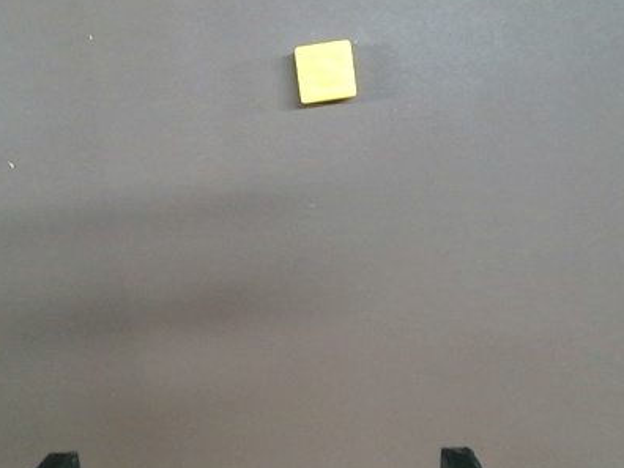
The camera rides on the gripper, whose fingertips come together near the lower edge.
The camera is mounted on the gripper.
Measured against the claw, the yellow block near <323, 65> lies right.
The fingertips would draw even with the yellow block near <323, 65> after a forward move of 407 mm.
